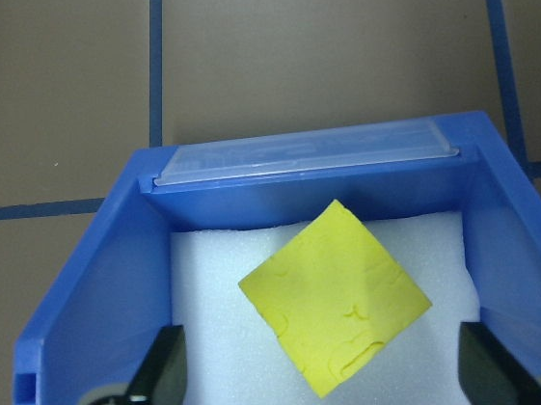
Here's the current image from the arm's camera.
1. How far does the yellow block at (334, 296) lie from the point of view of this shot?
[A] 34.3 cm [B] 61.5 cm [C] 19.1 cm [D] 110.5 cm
C
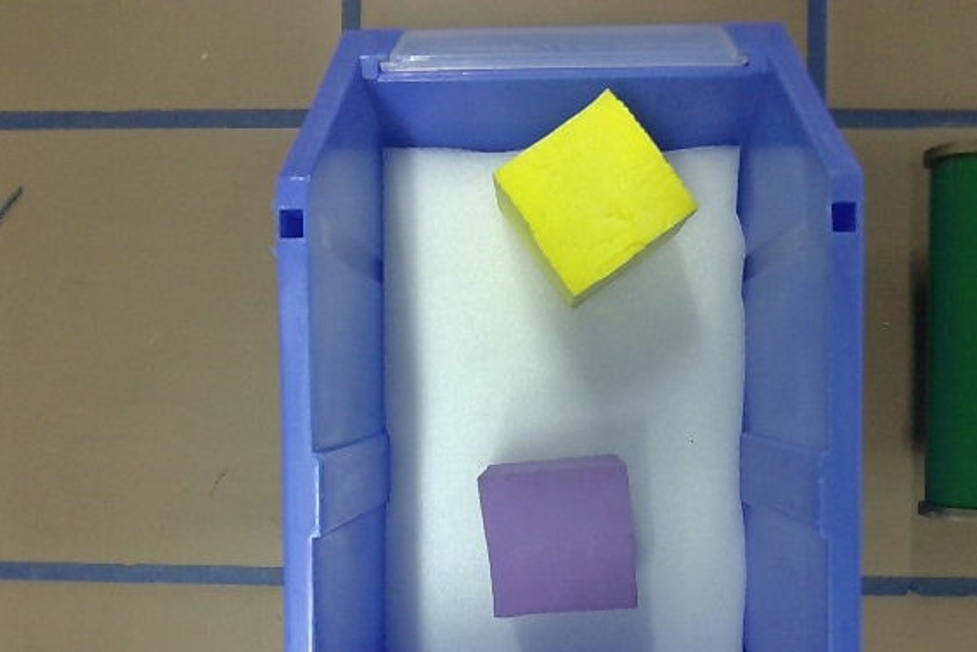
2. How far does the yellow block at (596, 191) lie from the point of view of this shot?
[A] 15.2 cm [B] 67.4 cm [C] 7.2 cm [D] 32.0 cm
D
